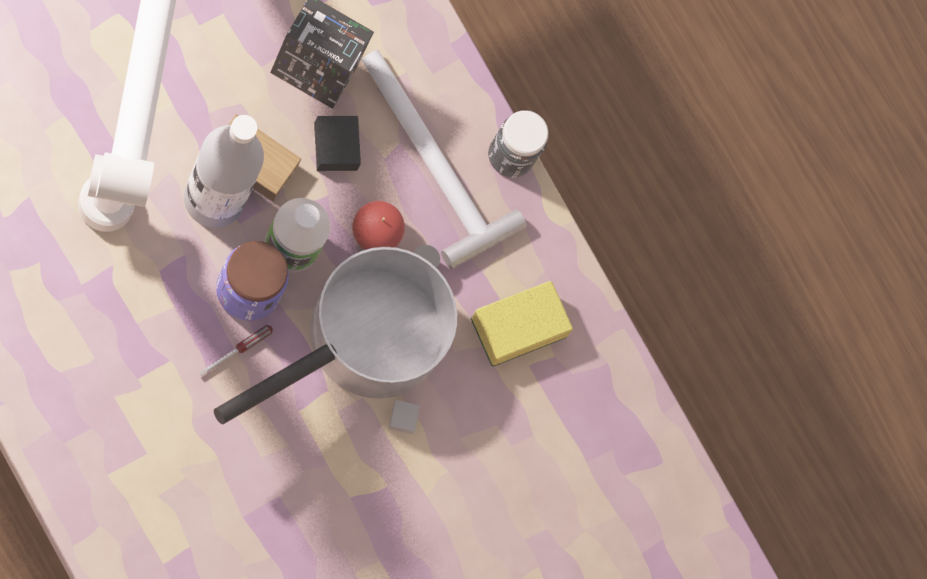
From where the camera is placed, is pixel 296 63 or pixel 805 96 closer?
pixel 296 63

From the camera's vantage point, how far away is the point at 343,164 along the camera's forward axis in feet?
16.968

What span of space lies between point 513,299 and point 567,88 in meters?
0.921

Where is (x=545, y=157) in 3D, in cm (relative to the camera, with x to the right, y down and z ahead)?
(11.8, -19.0, 598.5)

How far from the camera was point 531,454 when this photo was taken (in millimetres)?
5148

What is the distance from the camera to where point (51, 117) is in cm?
515.1

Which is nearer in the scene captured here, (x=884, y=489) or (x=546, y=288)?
(x=546, y=288)

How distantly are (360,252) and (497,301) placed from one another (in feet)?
0.632

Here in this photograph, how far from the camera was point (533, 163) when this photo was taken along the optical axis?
5.192 meters

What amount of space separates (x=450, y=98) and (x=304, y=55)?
0.772 feet

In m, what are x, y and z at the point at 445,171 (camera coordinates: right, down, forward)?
(-0.022, -0.147, 5.196)

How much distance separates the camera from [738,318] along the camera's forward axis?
19.597 ft

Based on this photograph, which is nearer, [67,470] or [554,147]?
[67,470]

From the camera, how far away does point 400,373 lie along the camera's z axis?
16.866 ft

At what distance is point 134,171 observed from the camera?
4.705 meters

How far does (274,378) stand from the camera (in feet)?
16.413

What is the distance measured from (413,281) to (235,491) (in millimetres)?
347
